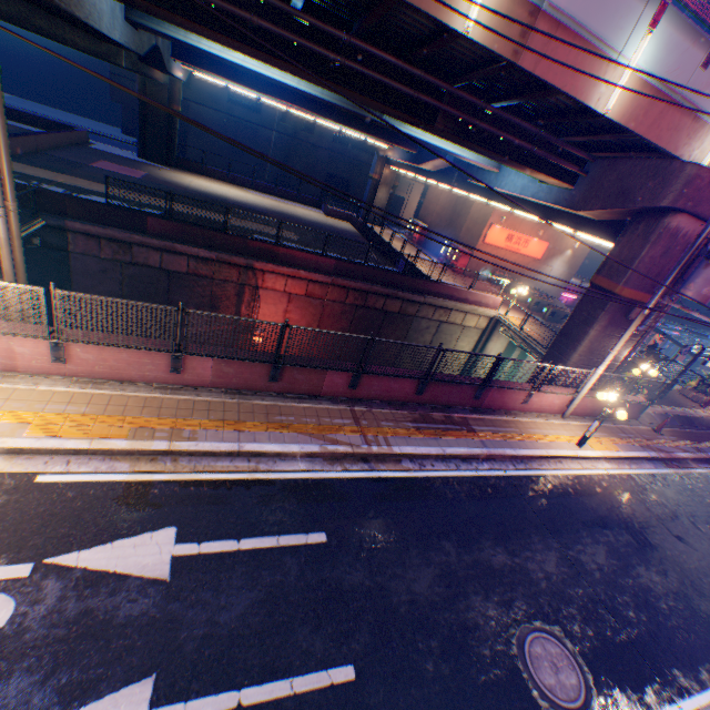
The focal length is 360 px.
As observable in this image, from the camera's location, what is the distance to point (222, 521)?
659 centimetres

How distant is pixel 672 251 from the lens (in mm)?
12969

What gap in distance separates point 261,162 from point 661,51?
42.8 metres

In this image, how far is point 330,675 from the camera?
5.16 meters

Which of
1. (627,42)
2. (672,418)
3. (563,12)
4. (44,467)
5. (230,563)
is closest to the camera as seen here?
(230,563)

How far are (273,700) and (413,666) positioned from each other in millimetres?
2183

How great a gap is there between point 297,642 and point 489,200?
77.4 ft

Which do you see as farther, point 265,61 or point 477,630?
point 265,61

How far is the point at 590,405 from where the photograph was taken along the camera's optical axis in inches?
569

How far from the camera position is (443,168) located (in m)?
27.0

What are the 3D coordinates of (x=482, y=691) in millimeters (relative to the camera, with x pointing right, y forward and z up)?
(1990, 5562, -5276)

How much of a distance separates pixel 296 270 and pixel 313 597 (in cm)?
1564

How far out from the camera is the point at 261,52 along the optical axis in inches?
402

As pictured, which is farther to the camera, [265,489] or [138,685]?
[265,489]

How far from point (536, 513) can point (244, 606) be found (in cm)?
753

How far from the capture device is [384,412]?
1073cm

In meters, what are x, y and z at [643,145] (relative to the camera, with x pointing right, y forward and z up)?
(10.23, 12.57, 7.40)

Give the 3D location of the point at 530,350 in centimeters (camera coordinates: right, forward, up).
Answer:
(1087, 2195, 31)

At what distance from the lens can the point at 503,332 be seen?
24.4 m

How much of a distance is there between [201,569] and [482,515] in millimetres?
6336

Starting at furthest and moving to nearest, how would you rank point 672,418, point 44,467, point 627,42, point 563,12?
point 672,418, point 627,42, point 563,12, point 44,467

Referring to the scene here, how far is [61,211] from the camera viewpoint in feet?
49.6

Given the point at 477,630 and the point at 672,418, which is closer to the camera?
the point at 477,630
